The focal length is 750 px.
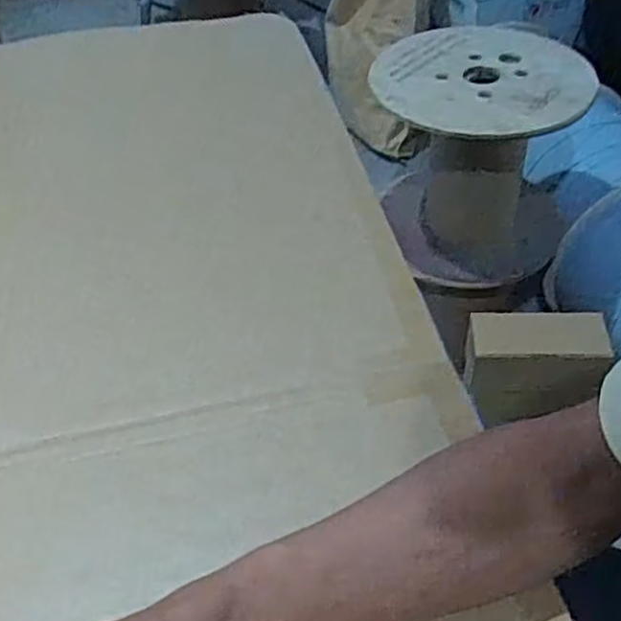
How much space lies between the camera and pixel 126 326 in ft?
1.99

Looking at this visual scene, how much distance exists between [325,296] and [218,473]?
18.3cm

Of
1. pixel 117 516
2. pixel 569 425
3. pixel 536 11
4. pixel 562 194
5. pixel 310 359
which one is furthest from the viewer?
pixel 536 11

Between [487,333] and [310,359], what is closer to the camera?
[310,359]

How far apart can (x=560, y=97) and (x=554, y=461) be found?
86.0cm

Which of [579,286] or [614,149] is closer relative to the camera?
[579,286]

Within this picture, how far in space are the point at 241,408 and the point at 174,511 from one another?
0.289ft

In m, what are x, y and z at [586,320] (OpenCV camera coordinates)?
(0.450, 0.017, 1.207)

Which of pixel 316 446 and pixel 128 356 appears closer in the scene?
pixel 316 446

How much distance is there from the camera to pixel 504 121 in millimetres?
1095

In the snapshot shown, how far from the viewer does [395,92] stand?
114.1cm

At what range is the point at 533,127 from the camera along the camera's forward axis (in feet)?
3.57

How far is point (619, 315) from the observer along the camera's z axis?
120.6 centimetres

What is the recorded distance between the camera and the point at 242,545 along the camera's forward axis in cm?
45.8

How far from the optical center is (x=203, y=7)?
2.44m

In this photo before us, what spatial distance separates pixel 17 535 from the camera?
1.557ft

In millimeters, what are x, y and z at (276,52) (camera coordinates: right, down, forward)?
(-47, -356, 1048)

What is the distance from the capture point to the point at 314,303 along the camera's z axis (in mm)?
601

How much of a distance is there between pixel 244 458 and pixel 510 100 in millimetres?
837

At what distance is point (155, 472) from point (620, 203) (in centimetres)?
113.3

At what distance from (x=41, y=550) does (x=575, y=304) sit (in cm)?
99.9

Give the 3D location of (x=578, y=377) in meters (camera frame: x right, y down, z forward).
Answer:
(0.409, 0.102, 1.124)

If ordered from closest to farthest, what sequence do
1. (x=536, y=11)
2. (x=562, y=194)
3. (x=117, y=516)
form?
1. (x=117, y=516)
2. (x=562, y=194)
3. (x=536, y=11)
